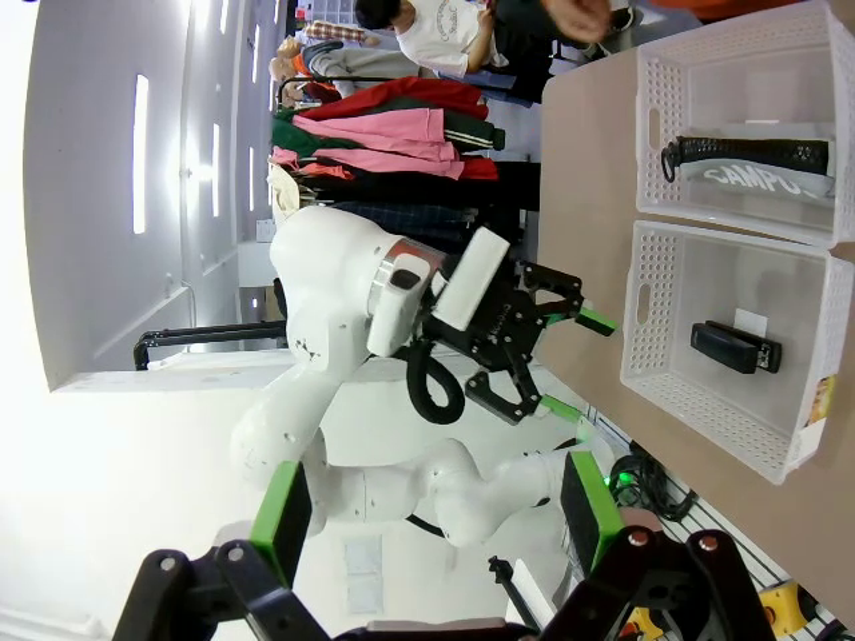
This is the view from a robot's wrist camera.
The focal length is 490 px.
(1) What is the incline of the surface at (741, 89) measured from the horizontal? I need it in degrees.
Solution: 0°
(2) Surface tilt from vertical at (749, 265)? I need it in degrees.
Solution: 89°
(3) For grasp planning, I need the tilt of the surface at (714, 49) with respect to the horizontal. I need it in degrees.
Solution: 79°
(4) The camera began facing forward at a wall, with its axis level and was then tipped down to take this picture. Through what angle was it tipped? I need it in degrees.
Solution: 12°
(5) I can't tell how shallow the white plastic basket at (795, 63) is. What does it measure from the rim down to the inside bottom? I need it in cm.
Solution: 7 cm
